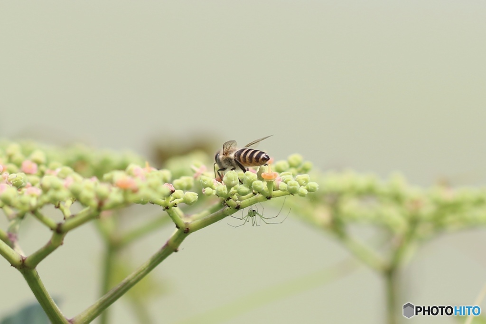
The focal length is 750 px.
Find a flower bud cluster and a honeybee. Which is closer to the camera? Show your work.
Flower bud cluster: at (263, 180), depth ≈ 13.9 cm
Honeybee: at (239, 157), depth ≈ 17.2 cm
Comparison: 13.9 < 17.2
Closer: flower bud cluster
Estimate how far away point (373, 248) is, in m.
0.234
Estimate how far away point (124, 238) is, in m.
0.219
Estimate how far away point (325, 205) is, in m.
0.231
